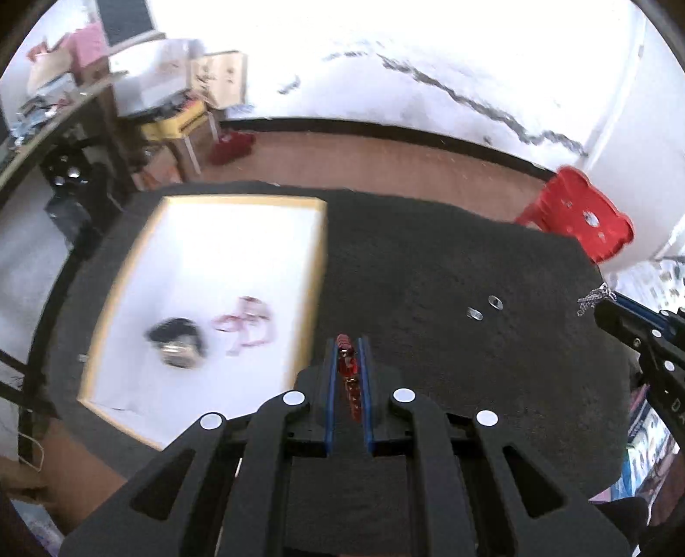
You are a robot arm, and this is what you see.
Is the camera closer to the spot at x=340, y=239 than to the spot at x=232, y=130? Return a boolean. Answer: true
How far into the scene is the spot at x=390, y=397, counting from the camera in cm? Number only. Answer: 7.9
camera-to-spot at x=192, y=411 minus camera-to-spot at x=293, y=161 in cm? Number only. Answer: -105.0
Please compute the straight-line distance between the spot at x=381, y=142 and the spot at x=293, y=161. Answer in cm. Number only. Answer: 55.1
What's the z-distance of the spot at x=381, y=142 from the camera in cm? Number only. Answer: 145.3
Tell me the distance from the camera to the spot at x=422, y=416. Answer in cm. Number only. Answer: 6.8
